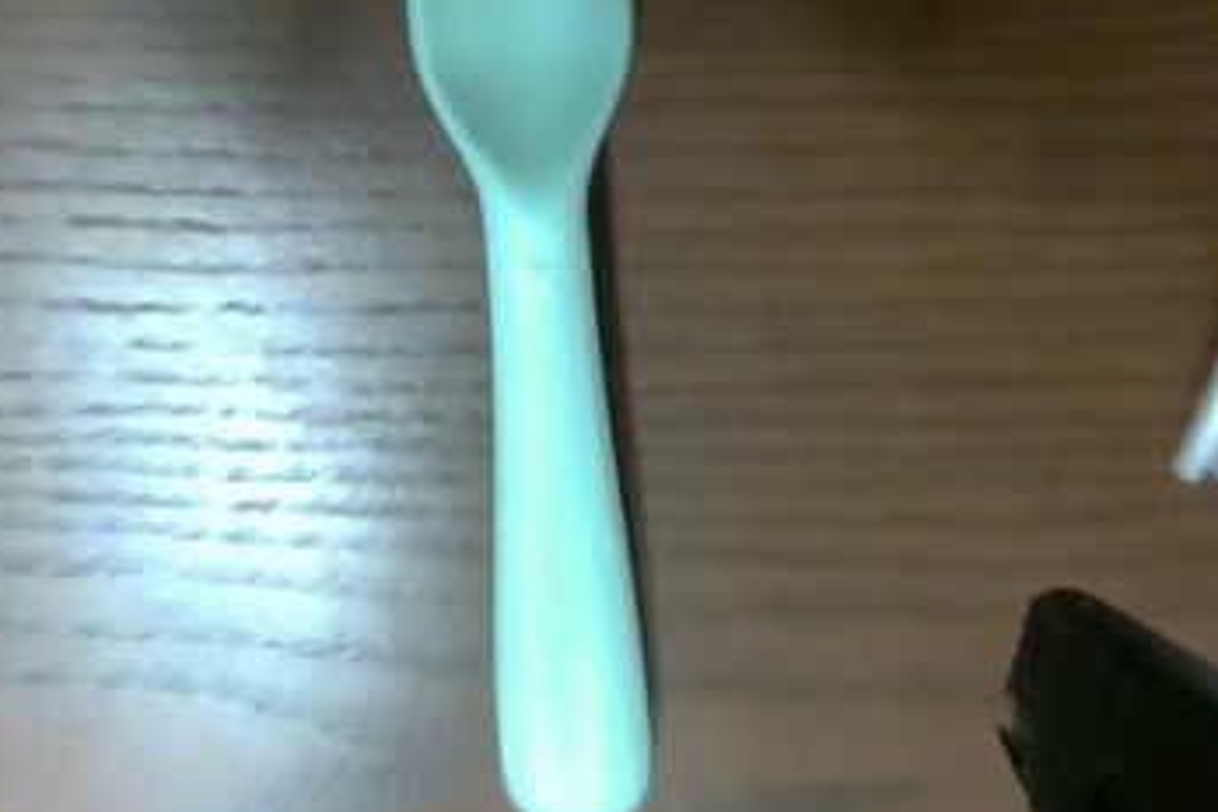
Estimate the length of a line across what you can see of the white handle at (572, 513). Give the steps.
Real size ≈ 1.7 cm
Endpoints: (498, 520), (620, 510)
Size in the image = sqrt((620 - 498)^2 + (520 - 510)^2) = 122 px
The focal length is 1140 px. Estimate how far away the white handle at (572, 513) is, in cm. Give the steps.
Distance from the camera = focal length * real size / size in the image = 1140 * 1.7 / 122 = 15.9 cm
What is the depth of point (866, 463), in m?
0.156
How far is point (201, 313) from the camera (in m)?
0.151
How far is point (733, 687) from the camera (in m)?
0.170
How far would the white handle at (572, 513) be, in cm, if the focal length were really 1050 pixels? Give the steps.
Distance from the camera = focal length * real size / size in the image = 1050 * 1.7 / 122 = 14.6 cm
